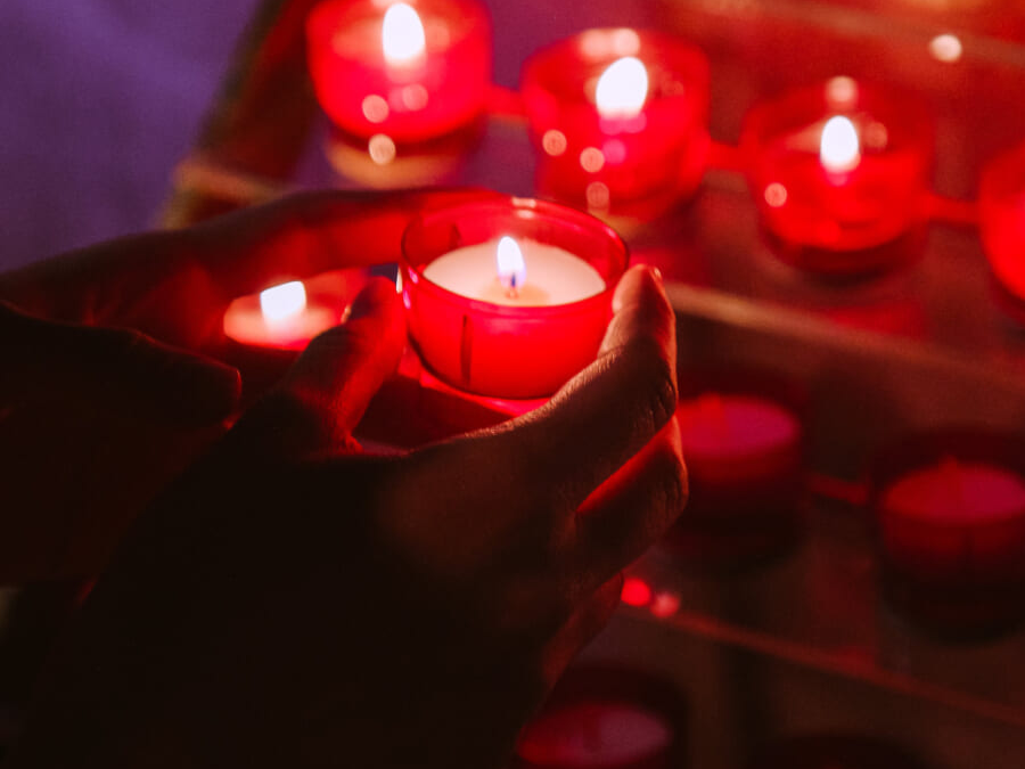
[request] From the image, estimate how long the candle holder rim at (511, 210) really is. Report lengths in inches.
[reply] It comes to about 1.9 inches.
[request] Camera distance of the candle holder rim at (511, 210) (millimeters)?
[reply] 540 millimeters or so.
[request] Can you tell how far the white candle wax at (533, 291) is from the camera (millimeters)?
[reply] Around 530 millimeters.
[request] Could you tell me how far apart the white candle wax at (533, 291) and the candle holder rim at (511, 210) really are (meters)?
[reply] Around 0.021 meters.
